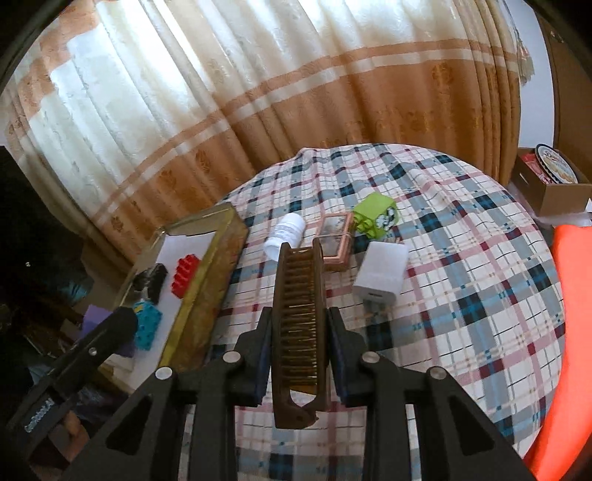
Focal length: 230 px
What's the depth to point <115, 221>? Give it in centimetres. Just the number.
76.8
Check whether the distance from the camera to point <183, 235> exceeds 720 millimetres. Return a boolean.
False
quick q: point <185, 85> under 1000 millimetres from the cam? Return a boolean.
True
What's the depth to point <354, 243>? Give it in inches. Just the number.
9.6
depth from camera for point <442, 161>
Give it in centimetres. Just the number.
25.8
